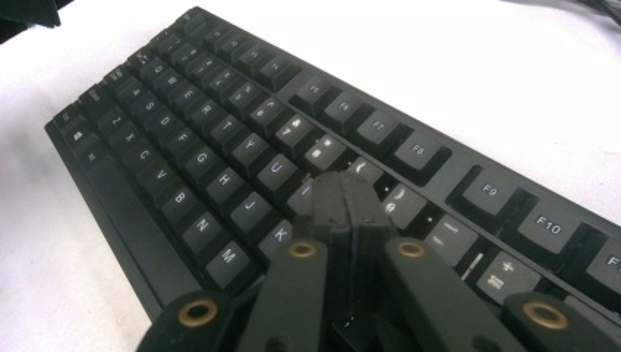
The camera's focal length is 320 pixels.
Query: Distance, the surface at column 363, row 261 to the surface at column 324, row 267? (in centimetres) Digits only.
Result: 1.8
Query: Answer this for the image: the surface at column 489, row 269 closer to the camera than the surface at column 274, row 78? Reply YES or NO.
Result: YES
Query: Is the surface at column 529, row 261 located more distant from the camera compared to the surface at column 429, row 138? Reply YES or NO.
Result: NO
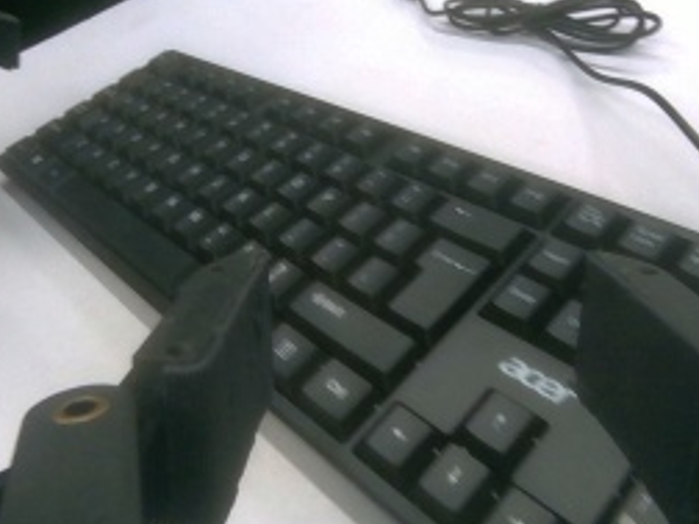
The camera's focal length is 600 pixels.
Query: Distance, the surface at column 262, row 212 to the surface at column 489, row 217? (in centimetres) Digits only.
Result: 9.0
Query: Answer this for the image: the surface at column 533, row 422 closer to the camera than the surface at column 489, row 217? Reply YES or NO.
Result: YES
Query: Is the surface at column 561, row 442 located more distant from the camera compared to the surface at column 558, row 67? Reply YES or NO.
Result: NO
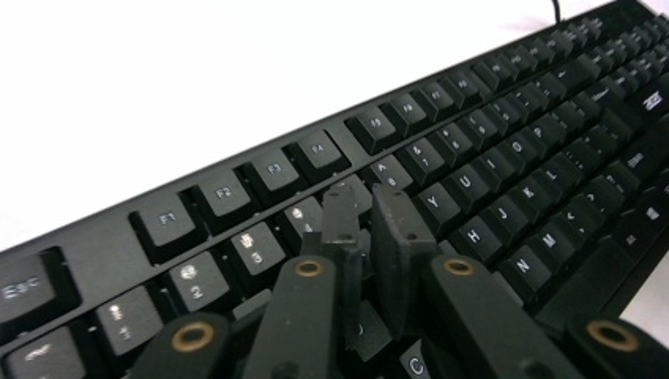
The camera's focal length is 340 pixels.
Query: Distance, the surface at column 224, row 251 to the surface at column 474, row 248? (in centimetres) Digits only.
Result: 8.3
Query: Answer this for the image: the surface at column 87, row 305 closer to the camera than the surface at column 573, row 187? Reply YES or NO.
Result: YES
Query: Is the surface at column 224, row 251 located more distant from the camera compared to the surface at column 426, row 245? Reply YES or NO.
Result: YES
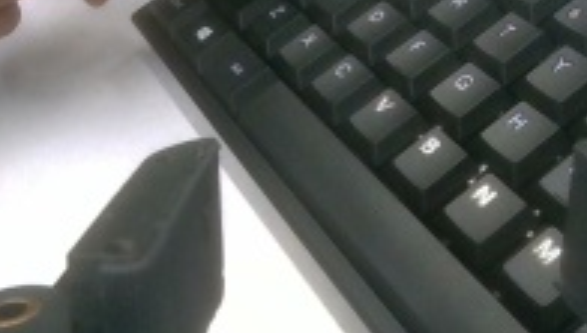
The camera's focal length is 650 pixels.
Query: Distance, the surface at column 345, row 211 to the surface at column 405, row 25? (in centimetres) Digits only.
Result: 6.1
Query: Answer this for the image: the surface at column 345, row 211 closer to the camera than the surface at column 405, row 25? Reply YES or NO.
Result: YES
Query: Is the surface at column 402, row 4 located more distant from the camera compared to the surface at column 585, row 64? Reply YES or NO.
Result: YES
